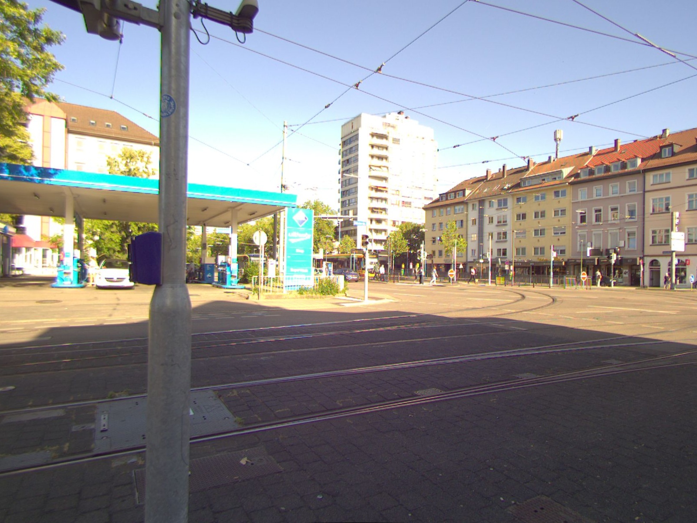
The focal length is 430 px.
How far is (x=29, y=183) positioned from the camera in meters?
20.1

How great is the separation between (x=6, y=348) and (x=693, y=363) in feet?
34.0

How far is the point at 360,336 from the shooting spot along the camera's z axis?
26.9 ft

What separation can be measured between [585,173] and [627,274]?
582 inches

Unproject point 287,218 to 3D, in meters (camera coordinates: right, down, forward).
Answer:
(-2.81, -1.91, 19.75)

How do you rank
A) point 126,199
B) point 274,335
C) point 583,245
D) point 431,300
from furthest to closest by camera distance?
point 583,245
point 126,199
point 431,300
point 274,335

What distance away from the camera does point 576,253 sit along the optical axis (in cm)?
6174

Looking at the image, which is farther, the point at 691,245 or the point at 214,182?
the point at 691,245

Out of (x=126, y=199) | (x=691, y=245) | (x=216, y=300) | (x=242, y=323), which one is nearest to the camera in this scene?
(x=242, y=323)

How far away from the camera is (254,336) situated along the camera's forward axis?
26.8 feet

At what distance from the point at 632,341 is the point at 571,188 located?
6218 centimetres

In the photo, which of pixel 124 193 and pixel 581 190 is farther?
pixel 581 190

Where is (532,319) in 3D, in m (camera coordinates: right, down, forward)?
(4.89, 1.48, 11.31)

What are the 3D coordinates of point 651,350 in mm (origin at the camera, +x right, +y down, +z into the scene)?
(5181, 1458, 7217)

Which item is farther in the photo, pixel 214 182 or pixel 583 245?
pixel 583 245

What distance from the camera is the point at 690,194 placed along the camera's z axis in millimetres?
49676

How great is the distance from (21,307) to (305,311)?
8588mm

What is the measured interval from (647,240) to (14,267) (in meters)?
68.9

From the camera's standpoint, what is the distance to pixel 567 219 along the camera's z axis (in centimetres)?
6303

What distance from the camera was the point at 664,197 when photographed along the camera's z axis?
52.0 m

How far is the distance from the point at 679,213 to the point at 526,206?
21792 millimetres

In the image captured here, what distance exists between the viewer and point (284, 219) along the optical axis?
1973 cm

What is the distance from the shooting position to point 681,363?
6.22 m
